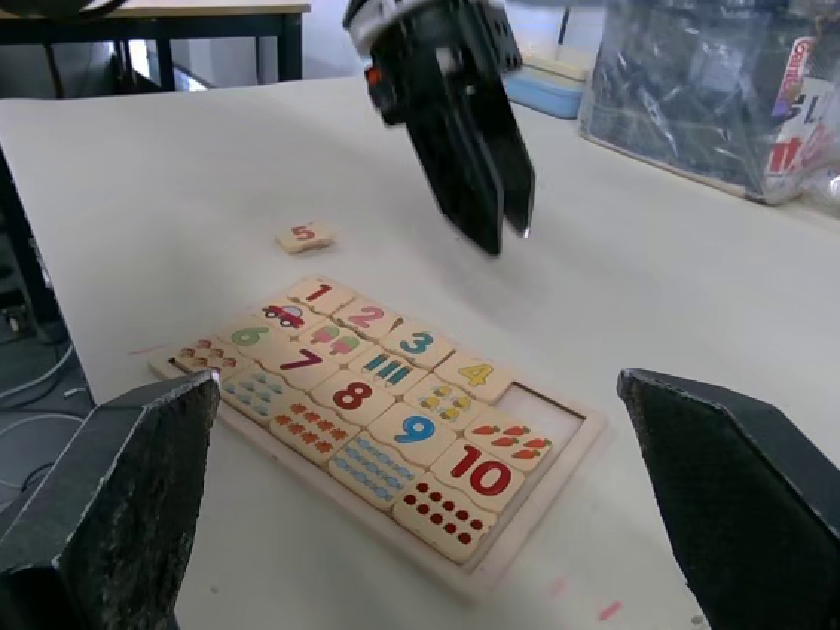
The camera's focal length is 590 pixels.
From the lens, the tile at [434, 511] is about 9 in away.
